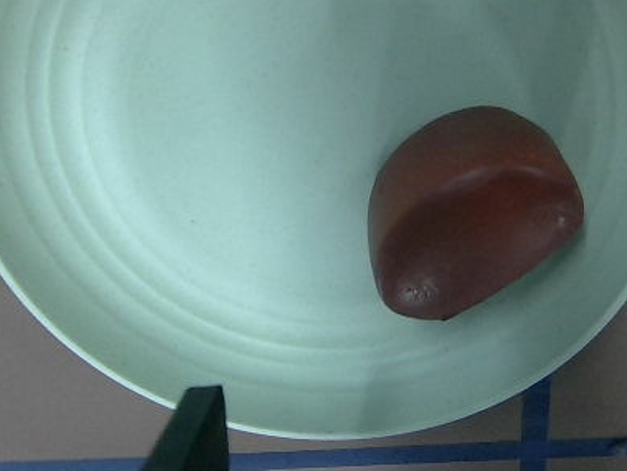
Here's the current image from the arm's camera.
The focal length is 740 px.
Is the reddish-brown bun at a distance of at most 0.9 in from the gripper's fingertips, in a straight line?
no

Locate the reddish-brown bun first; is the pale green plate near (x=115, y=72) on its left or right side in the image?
left

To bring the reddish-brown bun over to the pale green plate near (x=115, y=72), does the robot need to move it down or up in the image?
up

